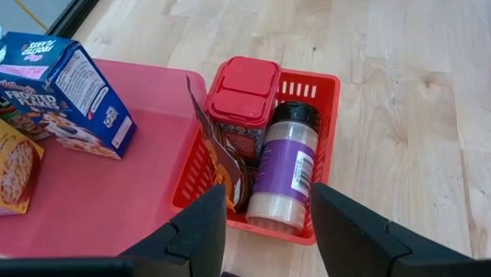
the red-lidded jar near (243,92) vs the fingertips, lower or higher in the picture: Higher.
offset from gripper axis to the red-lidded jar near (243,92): Left 6 millimetres and up 11 millimetres.
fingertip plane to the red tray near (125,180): 173 millimetres.
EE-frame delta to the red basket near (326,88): Right 70 millimetres, up 8 millimetres and forward 177 millimetres.
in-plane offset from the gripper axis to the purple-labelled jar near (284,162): Right 27 millimetres and down 43 millimetres.
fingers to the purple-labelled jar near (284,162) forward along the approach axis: 126 millimetres.
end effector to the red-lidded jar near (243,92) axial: 138 millimetres.
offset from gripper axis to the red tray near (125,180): Left 124 millimetres and down 85 millimetres.
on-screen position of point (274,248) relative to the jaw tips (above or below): Below.
